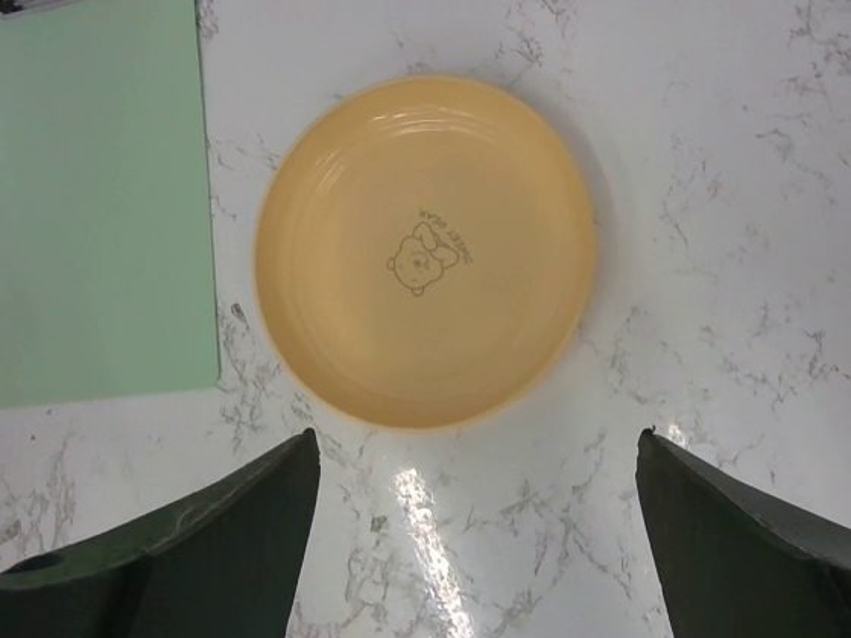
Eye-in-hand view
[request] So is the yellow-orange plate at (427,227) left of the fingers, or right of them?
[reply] Hmm, left.
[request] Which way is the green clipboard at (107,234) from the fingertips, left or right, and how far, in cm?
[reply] My estimate is 25.4 cm to the left.
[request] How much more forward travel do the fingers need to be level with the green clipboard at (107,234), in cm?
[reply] 25.1 cm ahead.
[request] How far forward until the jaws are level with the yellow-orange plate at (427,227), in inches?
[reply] Roughly 8.1 in ahead of the tips.
